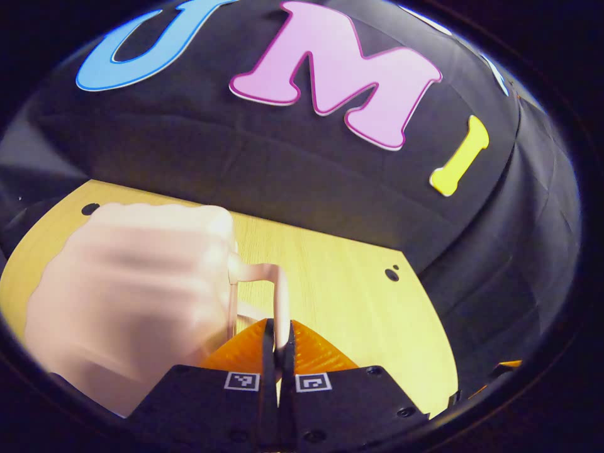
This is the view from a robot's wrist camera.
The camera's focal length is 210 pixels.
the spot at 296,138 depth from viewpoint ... 34.1 cm.
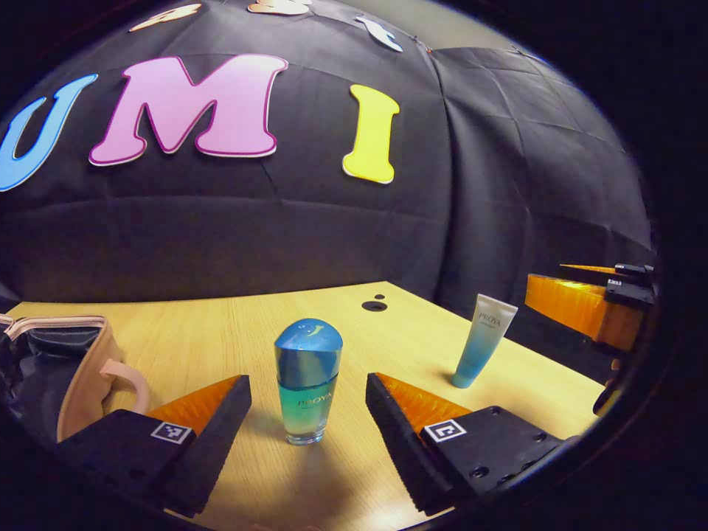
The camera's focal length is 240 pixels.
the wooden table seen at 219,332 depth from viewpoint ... 32.7 cm.
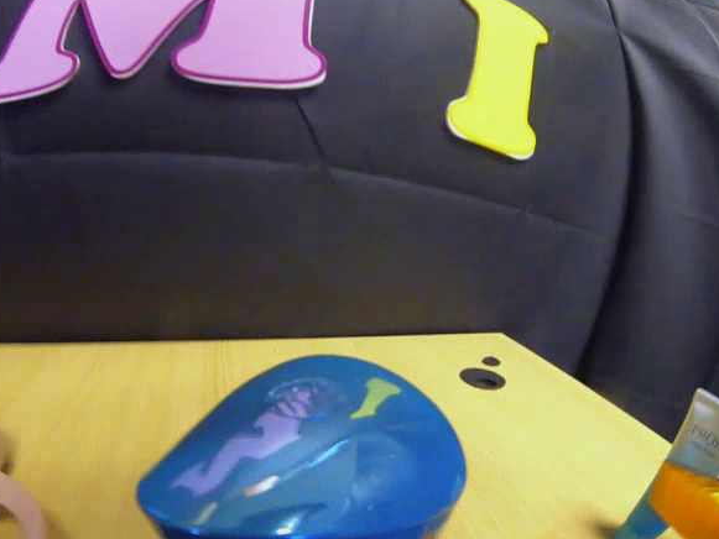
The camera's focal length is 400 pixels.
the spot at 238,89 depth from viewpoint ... 35.0 cm.
